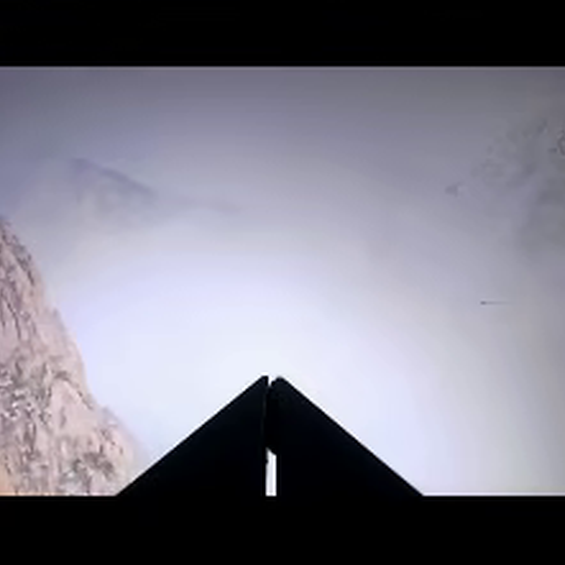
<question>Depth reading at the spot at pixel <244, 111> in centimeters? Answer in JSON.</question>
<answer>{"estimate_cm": 50.1}</answer>
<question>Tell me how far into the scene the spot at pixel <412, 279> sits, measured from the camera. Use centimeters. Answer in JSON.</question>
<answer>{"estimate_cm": 46.0}</answer>
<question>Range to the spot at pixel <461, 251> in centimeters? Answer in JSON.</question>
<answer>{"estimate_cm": 46.8}</answer>
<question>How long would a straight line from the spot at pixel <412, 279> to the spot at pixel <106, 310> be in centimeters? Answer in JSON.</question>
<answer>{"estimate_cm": 22.8}</answer>
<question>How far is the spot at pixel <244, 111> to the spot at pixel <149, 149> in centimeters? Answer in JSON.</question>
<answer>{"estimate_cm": 8.3}</answer>
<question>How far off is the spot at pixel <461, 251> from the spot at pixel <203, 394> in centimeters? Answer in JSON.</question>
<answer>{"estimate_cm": 22.0}</answer>
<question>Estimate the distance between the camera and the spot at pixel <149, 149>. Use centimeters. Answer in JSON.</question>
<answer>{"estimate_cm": 48.5}</answer>
